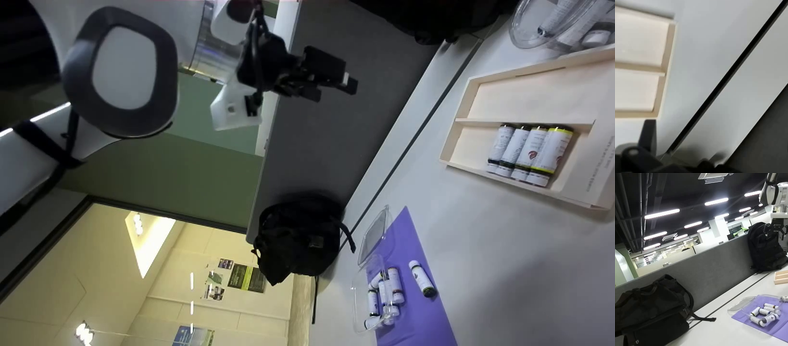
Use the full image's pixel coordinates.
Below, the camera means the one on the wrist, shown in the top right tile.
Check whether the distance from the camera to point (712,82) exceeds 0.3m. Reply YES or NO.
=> YES
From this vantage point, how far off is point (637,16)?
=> Approximately 39.0cm.
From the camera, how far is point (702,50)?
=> Looks like 47.5cm.
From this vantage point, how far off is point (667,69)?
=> 42.1cm.
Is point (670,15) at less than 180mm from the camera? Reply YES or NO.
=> NO
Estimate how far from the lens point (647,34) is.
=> Somewhere near 40.8cm.
